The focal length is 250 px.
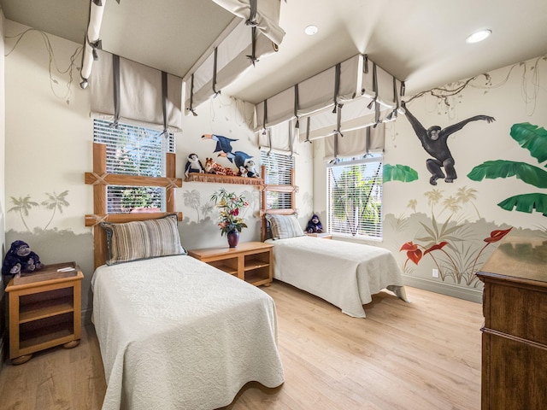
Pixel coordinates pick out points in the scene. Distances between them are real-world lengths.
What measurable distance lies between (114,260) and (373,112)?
11.2 feet

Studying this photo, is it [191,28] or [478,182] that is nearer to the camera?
[191,28]

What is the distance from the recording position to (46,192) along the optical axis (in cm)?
229

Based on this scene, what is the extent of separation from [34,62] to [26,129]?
0.61 meters

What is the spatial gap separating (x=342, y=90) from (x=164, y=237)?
236 centimetres

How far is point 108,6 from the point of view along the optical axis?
1798mm

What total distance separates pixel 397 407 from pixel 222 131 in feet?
11.1

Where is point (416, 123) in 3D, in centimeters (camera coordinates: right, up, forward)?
(201, 114, 349)

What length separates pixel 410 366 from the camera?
1865mm

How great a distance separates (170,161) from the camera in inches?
119

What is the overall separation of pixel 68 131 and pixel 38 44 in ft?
2.51

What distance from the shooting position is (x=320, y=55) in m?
2.50

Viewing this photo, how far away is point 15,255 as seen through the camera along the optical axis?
6.58 feet

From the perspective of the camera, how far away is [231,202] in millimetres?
3490

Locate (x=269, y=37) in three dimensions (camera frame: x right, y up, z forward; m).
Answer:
(-0.02, 0.96, 1.43)

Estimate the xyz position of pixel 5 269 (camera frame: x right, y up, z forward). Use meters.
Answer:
(-2.09, -0.50, 1.95)

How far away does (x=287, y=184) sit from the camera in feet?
14.7

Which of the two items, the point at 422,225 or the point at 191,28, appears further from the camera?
the point at 422,225

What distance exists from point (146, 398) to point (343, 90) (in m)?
2.72

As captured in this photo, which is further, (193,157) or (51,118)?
(193,157)

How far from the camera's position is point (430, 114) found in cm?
338
